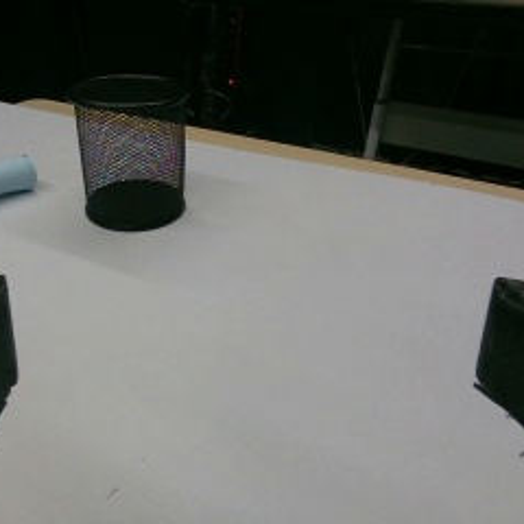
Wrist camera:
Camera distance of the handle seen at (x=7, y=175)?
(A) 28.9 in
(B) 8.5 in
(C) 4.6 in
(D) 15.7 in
(D) 15.7 in
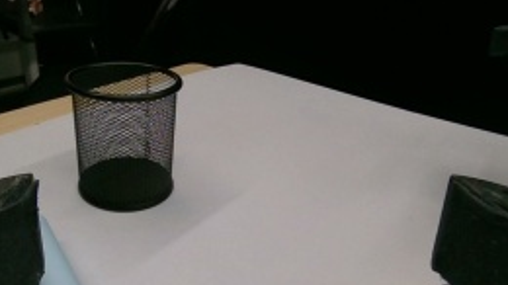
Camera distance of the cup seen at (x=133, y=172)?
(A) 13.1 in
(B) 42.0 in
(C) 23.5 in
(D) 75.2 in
(A) 13.1 in
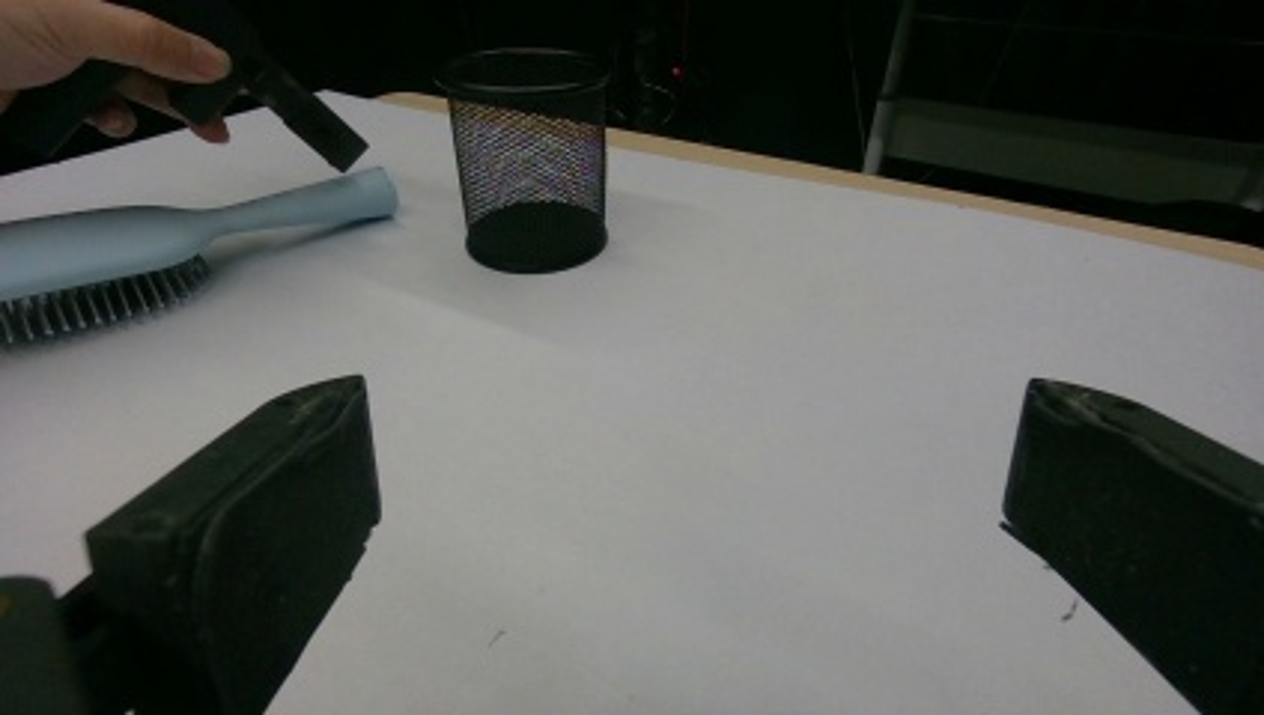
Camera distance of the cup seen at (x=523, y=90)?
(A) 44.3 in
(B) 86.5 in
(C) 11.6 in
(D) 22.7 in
(C) 11.6 in
